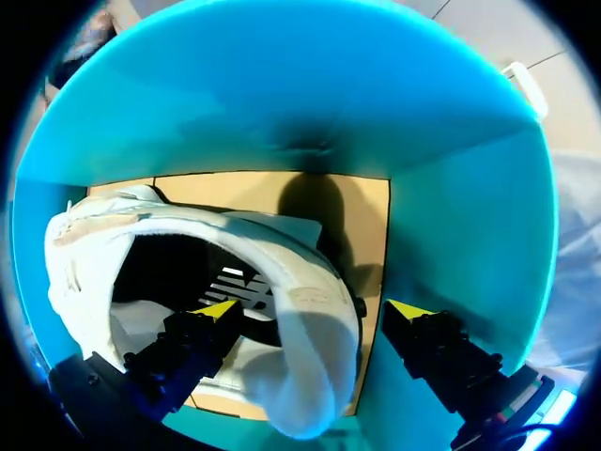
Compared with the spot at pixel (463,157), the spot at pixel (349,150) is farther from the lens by 3 cm.
